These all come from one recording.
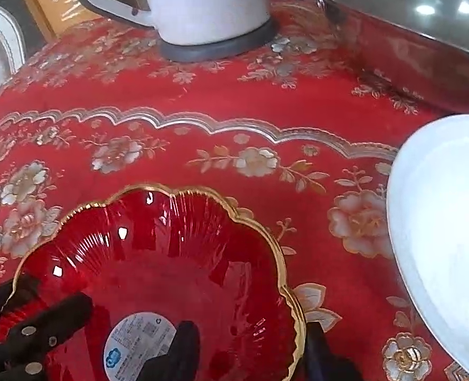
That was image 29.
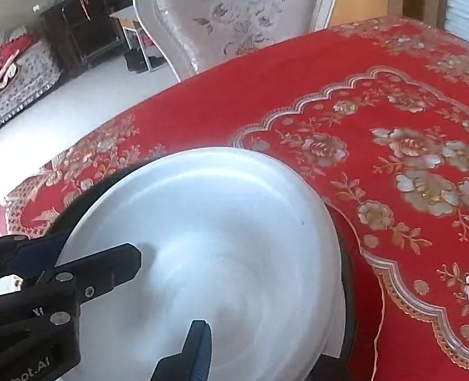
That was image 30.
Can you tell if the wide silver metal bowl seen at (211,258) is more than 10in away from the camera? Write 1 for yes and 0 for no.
0

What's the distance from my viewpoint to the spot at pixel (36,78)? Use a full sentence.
The camera sees the spot at pixel (36,78) at a depth of 97.9in.

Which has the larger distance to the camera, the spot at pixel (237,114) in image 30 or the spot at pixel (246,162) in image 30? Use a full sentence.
Seen from the camera, of the spot at pixel (237,114) in image 30 and the spot at pixel (246,162) in image 30 the further one is the spot at pixel (237,114) in image 30.

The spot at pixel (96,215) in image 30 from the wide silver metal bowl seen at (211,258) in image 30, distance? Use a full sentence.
The distance from the spot at pixel (96,215) in image 30 to the wide silver metal bowl seen at (211,258) in image 30 is 2.5in.

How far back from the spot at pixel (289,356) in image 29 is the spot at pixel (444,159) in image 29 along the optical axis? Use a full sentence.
The camera's distance to the spot at pixel (444,159) in image 29 is greater than its distance to the spot at pixel (289,356) in image 29 by 1.5in.

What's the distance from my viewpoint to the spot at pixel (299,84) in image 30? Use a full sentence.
Judging by eye, the spot at pixel (299,84) in image 30 is 15.2in from the camera.

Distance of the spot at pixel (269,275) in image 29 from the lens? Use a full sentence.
The spot at pixel (269,275) in image 29 sits 5.0in from the camera.

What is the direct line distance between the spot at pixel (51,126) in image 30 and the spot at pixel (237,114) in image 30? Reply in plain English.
Straight-line distance, the spot at pixel (51,126) in image 30 to the spot at pixel (237,114) in image 30: 89.5in.

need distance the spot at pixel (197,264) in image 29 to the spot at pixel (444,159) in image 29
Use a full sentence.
Measured point to point, the spot at pixel (197,264) in image 29 and the spot at pixel (444,159) in image 29 are 5.4in apart.

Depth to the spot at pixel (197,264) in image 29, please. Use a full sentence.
Relative to the camera, the spot at pixel (197,264) in image 29 sits at a depth of 6.1in.

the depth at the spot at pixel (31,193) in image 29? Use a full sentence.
Looking through the camera, the spot at pixel (31,193) in image 29 is about 9.9in away.

